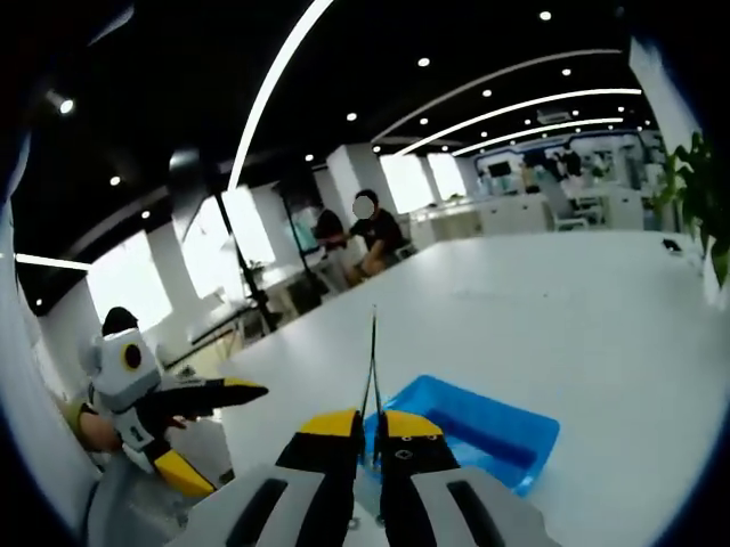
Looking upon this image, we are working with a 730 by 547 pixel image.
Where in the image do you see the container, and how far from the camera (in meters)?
[501, 432], 0.177 meters

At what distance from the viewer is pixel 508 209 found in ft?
6.90

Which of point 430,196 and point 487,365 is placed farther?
point 430,196

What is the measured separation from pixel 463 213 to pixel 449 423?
9.771 feet

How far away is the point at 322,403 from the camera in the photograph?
346 millimetres

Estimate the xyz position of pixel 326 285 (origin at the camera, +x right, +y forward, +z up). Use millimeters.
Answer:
(-401, 2331, 63)

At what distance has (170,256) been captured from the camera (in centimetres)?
300.7

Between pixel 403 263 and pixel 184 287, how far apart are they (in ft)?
12.73

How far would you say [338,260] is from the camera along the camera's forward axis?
231.3 centimetres

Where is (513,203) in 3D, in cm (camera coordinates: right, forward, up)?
(149.5, 202.8, 90.9)

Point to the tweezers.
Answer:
(373, 366)

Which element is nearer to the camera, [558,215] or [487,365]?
[487,365]

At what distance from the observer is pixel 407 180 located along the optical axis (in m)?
4.87

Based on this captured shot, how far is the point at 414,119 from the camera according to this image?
336.7 centimetres

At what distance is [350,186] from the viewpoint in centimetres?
360.6

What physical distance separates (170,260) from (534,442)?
14.856ft

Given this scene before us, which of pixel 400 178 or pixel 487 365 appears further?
pixel 400 178

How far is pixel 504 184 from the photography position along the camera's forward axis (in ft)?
13.57

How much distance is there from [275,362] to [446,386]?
43.6 centimetres
